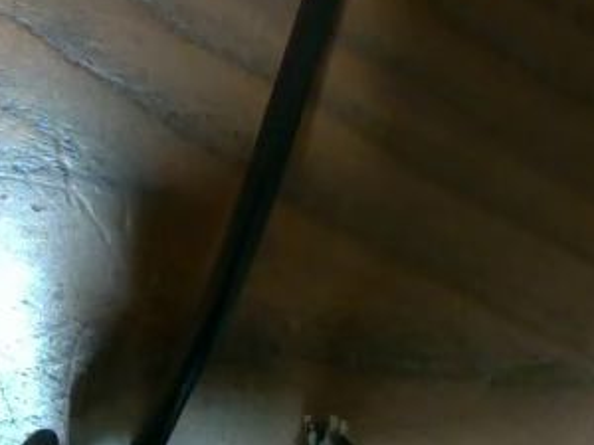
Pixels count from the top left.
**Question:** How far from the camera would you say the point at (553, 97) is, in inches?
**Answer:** It's roughly 3.8 in from the lens.

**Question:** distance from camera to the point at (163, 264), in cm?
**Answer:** The point at (163, 264) sits about 9.2 cm away.

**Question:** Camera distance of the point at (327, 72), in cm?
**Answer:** Close to 9.0 cm.

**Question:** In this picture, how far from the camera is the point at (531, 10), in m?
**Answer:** The point at (531, 10) sits about 0.093 m away.

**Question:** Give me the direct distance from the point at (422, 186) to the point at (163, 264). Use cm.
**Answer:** Estimated: 3.8 cm.

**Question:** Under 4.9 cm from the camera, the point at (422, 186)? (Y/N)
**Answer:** N.

